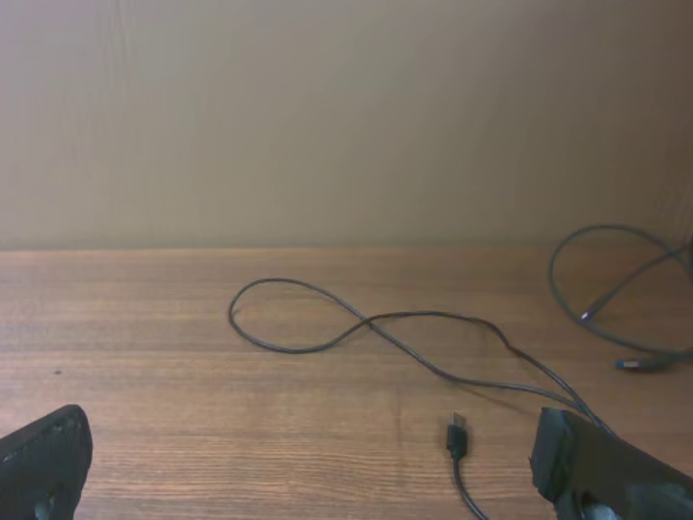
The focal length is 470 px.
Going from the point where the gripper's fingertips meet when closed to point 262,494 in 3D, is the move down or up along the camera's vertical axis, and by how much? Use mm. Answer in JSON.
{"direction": "down", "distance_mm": 113}

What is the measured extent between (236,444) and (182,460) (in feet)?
0.121

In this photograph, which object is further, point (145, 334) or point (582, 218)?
point (582, 218)

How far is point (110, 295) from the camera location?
0.509 m

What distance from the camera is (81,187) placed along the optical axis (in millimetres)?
590

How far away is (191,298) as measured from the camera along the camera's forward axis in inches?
19.89

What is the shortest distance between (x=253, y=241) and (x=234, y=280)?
4.29 inches

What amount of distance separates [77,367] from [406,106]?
1.483ft

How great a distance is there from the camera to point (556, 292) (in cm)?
52.4

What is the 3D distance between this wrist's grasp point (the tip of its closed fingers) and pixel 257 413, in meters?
0.278

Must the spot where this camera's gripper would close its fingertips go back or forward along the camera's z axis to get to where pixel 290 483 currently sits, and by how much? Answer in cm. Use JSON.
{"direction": "forward", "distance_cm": 20.4}

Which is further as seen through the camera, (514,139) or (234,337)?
(514,139)

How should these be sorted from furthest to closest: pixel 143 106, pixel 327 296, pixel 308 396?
pixel 143 106, pixel 327 296, pixel 308 396

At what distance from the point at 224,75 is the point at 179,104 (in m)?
0.066

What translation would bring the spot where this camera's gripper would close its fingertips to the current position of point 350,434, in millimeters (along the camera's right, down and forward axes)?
(8, 91, 243)

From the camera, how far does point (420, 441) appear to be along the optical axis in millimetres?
333

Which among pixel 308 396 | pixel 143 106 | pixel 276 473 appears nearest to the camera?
pixel 276 473

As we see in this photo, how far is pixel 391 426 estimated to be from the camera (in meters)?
0.345

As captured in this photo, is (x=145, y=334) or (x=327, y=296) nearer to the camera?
(x=145, y=334)

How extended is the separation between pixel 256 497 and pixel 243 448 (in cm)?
4.1

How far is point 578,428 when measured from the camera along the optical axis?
8.6 cm

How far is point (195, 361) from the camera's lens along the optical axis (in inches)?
16.02

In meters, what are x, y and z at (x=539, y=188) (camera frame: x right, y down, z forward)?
(0.251, -0.094, 0.627)

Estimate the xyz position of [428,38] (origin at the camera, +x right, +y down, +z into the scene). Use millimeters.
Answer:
(92, -253, 539)

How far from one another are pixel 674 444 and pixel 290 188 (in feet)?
1.516

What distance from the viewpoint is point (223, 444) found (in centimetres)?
32.6

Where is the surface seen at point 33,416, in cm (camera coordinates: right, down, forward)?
(-23.9, 12.0, 34.2)
